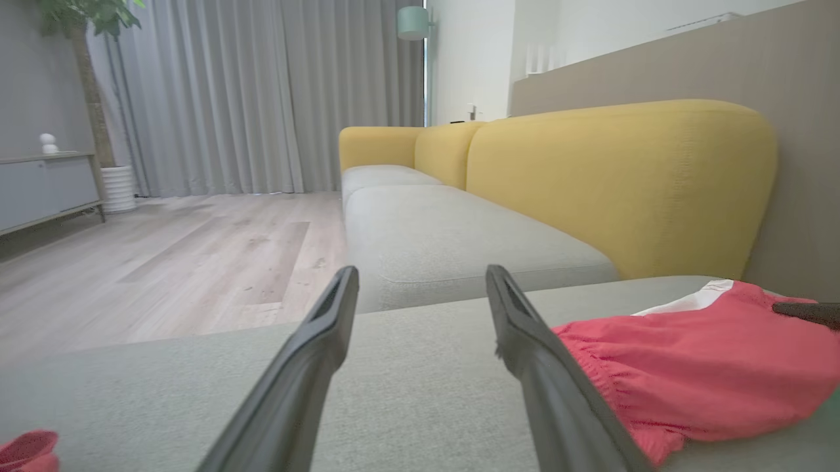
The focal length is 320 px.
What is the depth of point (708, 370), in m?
0.215
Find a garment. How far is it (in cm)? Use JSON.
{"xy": [716, 371], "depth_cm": 21.4}
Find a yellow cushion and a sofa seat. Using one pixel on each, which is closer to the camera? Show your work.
Yellow cushion: at (646, 176), depth: about 67.1 cm
Sofa seat: at (430, 231), depth: about 77.3 cm
Comparison: 67.1 < 77.3
Closer: yellow cushion
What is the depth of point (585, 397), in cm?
6.2
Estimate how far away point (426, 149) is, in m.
2.339
